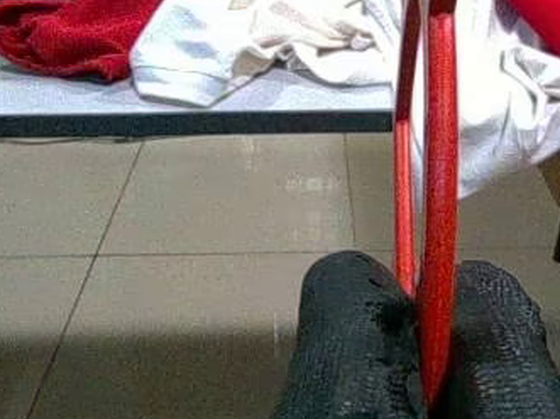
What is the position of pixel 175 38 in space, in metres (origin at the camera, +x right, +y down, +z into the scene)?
(-0.061, -0.101, 0.411)

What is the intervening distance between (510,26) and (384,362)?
410mm

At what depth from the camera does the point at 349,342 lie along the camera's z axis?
0.218 feet

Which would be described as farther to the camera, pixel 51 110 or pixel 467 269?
pixel 51 110

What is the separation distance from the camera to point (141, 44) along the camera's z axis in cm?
41.7

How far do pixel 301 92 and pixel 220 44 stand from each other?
0.055 metres

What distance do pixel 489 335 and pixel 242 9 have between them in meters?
0.391

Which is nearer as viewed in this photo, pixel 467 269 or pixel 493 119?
pixel 467 269

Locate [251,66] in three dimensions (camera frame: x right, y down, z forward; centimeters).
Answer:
(-1.7, -8.7, 42.1)

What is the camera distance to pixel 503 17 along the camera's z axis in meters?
0.429

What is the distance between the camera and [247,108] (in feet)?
1.291

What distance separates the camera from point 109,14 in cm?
46.2

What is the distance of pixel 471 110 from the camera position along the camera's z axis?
0.379 m

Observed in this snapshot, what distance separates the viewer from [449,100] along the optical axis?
7.0 cm

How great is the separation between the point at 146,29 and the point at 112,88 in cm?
4.1

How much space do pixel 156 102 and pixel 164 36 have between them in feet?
0.133

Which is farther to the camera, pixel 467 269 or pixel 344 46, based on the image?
pixel 344 46

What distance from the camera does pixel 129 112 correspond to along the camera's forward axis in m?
0.401

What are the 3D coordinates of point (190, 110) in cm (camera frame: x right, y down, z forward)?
(-5.1, -5.6, 40.0)

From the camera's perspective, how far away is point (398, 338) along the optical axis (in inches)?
2.68

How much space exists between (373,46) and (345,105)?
0.070m
